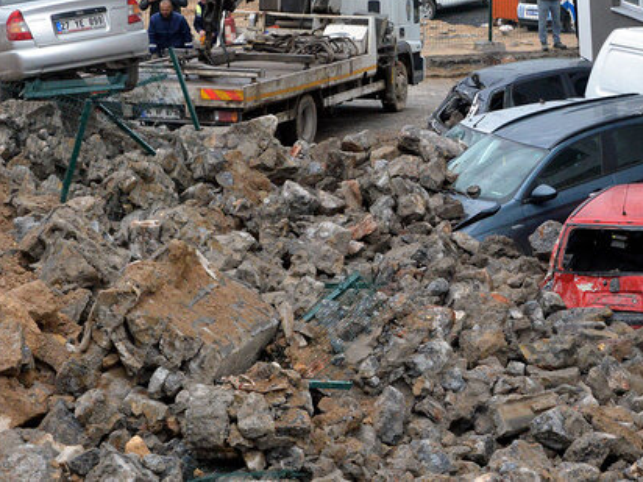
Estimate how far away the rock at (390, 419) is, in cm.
924.2
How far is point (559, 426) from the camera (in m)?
8.95
